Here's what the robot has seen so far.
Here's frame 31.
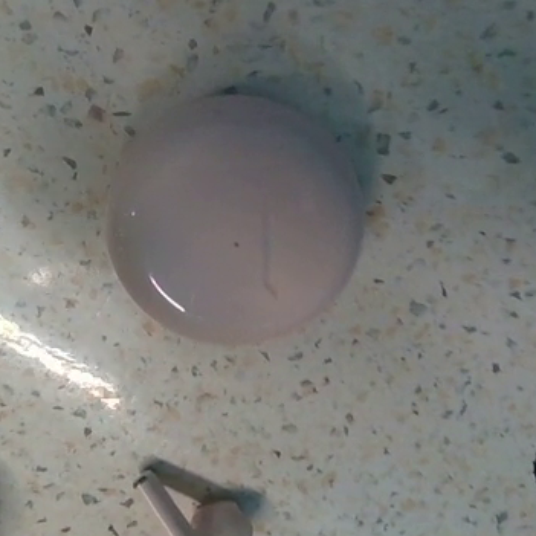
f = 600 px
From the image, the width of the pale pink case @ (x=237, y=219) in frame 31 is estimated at 4.9 cm.
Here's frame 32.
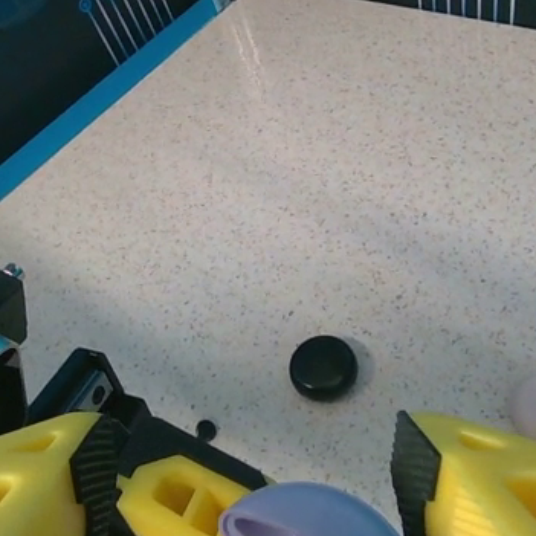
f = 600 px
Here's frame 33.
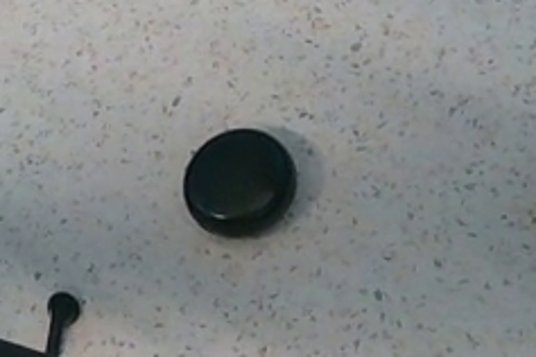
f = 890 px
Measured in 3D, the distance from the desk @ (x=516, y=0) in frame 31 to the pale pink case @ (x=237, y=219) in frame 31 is 7.0 cm.
